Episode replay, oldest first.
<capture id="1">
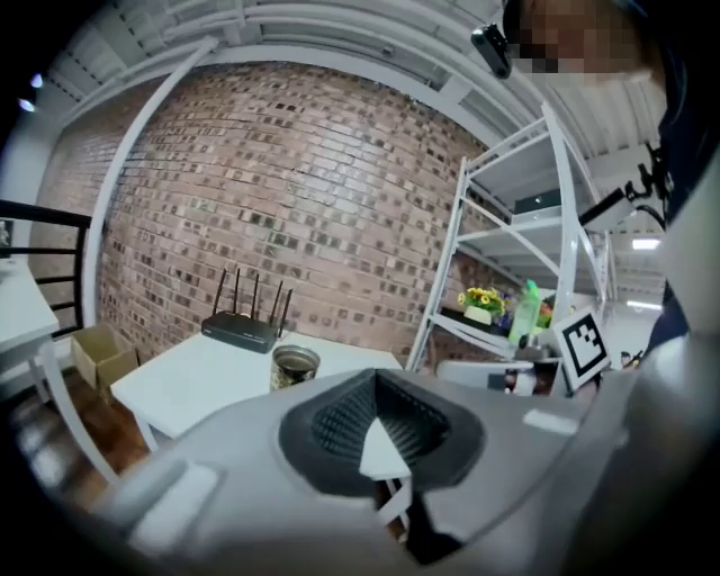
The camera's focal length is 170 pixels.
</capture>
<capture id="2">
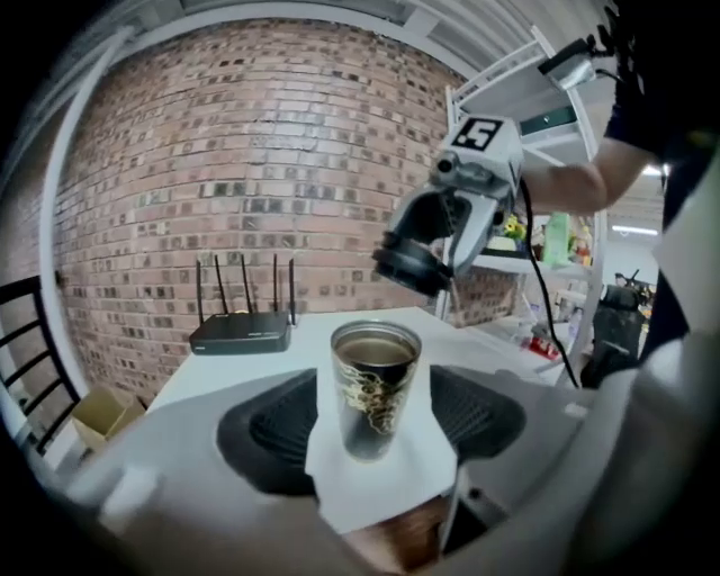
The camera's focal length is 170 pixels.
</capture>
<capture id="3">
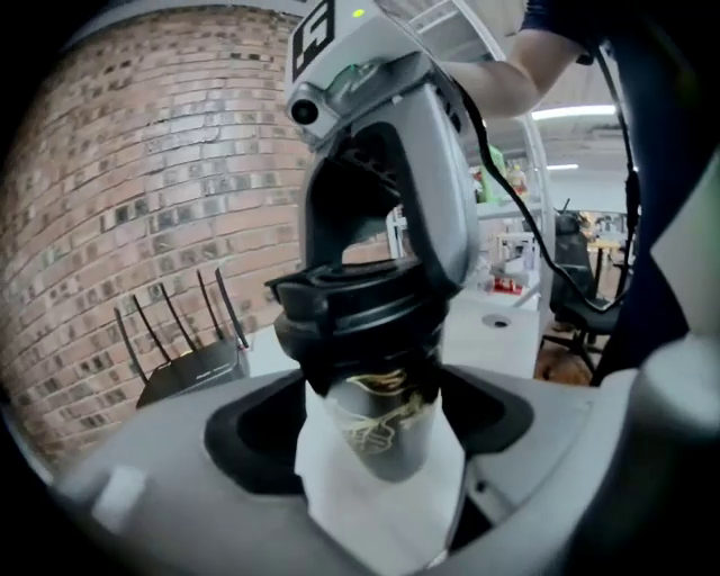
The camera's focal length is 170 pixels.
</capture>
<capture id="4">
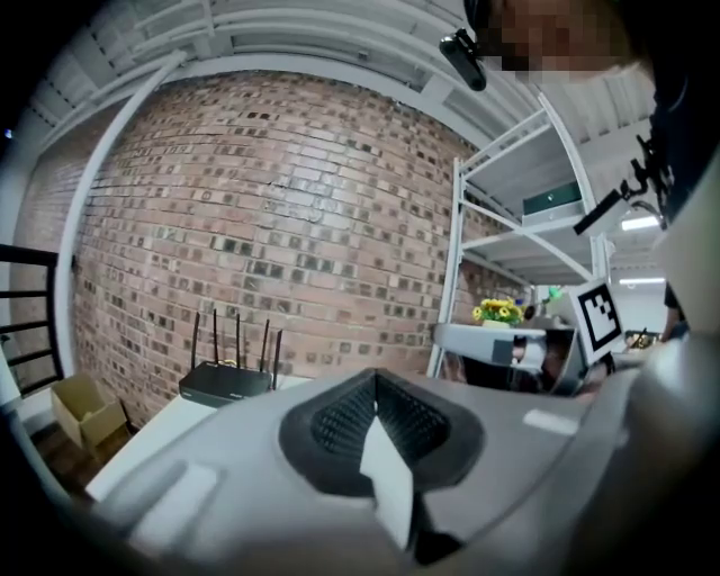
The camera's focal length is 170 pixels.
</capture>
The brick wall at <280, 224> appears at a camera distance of 58 centimeters.
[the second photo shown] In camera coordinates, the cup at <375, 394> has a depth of 12 centimeters.
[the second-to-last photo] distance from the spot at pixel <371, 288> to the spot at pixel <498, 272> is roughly 99 centimeters
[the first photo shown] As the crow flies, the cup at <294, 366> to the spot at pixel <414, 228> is 80 centimeters.
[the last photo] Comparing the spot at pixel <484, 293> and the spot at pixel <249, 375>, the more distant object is the spot at pixel <484, 293>.
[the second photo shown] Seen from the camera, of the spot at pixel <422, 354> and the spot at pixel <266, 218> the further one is the spot at pixel <266, 218>.
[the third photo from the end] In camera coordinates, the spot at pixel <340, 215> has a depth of 59 centimeters.
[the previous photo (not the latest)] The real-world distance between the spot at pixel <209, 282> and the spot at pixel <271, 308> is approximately 20 centimeters.
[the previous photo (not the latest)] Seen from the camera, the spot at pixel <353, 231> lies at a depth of 14 centimeters.
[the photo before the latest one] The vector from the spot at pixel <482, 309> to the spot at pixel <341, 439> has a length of 41 centimeters.
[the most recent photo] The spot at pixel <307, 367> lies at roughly 60 centimeters from the camera.
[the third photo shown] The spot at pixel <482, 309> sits 38 centimeters from the camera.
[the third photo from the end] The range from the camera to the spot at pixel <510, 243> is 55 centimeters.
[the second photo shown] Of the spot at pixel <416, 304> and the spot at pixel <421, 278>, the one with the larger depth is the spot at pixel <416, 304>.
